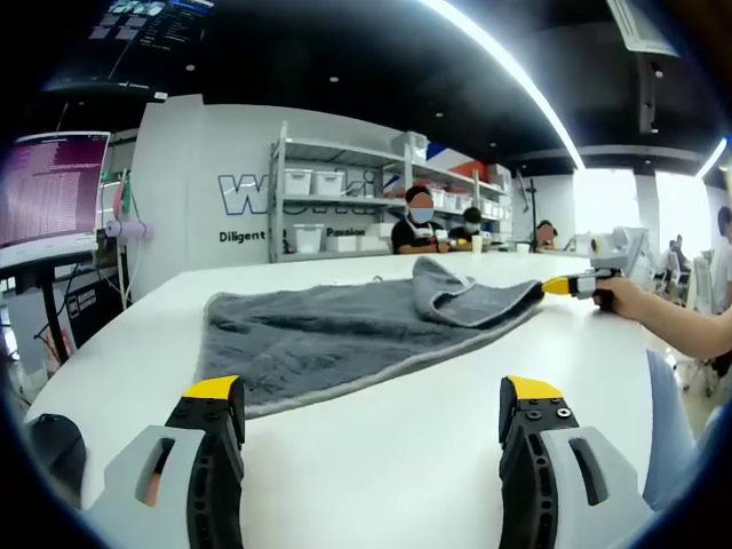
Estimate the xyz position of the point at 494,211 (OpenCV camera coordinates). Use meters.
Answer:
(2.268, -1.151, 3.903)

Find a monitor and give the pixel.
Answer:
[52,189]

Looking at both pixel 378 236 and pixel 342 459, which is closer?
pixel 342 459

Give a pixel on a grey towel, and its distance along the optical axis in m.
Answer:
(343,326), 0.259 m

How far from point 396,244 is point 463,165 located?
351.6cm

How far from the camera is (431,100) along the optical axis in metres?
2.532

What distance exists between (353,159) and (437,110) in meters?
1.469

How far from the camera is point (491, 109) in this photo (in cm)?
259.7

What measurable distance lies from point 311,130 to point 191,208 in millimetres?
1750

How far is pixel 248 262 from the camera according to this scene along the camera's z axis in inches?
98.54

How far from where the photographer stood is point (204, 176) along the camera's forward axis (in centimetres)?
204.4

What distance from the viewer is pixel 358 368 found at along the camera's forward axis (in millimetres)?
190

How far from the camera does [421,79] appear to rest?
82.86 inches

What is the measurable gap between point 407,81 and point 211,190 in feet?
8.380

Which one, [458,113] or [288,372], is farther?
[458,113]

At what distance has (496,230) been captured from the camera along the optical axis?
448.4cm

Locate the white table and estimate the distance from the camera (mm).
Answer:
(389, 458), 101 mm

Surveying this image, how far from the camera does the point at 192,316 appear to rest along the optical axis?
12.26 inches

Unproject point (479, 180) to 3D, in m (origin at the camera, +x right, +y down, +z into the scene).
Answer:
(2.402, -2.058, 4.647)

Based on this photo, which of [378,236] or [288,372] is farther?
[378,236]
